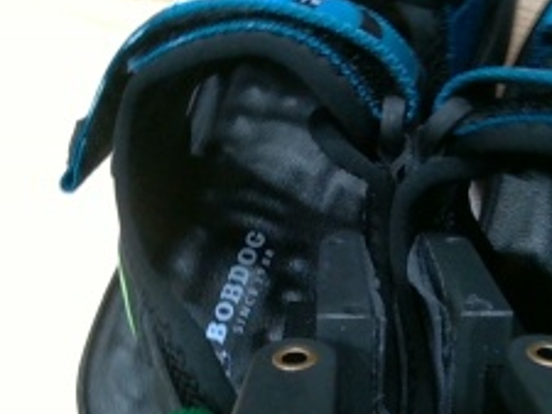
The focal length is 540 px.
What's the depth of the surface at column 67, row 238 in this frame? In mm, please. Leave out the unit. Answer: 192
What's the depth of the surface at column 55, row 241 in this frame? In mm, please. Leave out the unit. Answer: 193
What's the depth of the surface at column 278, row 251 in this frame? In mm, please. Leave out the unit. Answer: 120
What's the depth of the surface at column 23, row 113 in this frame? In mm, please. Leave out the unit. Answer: 218
